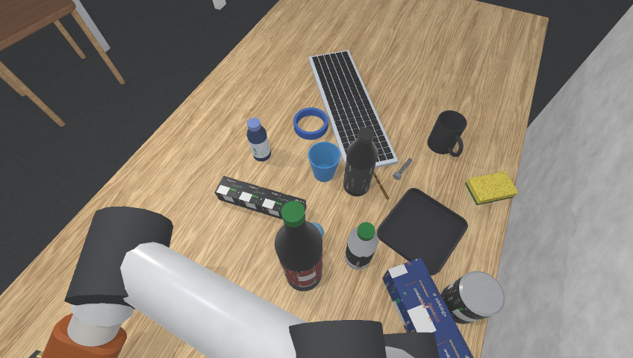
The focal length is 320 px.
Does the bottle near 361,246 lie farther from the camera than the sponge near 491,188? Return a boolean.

False

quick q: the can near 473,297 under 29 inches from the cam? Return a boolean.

True

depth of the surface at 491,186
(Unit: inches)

29.0

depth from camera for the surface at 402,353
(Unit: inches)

14.7

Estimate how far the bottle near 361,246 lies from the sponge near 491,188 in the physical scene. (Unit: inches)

14.8

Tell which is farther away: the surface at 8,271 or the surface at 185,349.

surface at 8,271

